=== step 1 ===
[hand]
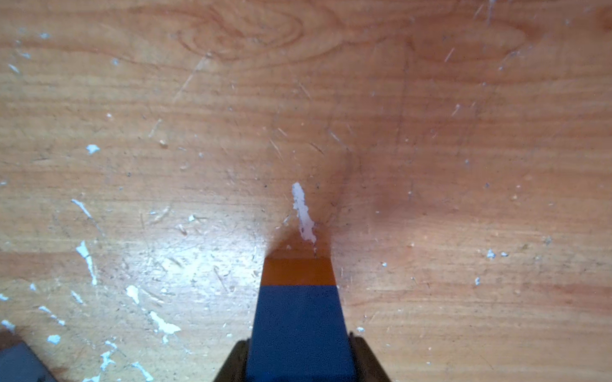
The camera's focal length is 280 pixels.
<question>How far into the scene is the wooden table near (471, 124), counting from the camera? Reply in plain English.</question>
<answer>4.6 inches, roughly.</answer>
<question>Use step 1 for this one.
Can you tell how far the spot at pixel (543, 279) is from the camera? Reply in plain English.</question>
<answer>Somewhere near 5.5 inches.</answer>
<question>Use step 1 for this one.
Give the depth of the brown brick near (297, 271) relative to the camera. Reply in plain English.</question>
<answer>About 4.8 inches.</answer>
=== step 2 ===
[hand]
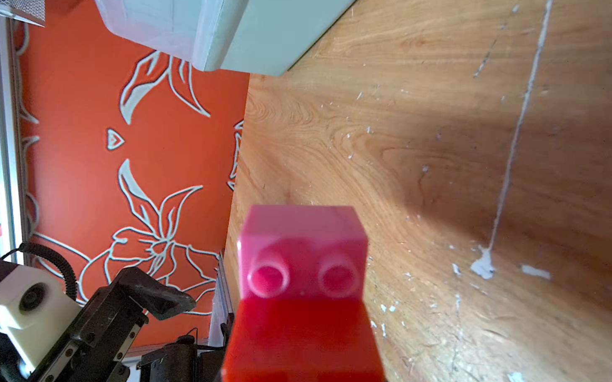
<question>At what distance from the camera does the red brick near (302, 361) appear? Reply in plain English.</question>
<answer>Estimated at 2.4 inches.</answer>
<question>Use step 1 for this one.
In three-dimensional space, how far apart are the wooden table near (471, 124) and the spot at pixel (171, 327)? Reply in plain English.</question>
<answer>~6.5 inches</answer>
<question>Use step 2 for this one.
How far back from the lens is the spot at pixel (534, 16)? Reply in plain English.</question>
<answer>The depth is 4.8 inches.</answer>
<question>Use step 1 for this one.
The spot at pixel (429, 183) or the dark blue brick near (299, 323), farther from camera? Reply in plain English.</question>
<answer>That's the spot at pixel (429, 183).</answer>
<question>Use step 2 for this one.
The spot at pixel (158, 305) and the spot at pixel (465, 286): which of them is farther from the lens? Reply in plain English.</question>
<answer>My answer is the spot at pixel (158, 305).</answer>
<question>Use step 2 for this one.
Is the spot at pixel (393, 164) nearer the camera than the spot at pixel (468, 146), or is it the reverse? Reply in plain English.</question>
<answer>The spot at pixel (468, 146) is nearer.</answer>
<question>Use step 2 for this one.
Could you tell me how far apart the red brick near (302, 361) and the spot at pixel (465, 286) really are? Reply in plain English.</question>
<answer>Around 4.4 inches, point to point.</answer>
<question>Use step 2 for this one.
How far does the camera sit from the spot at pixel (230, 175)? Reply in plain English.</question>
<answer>Close to 28.7 inches.</answer>
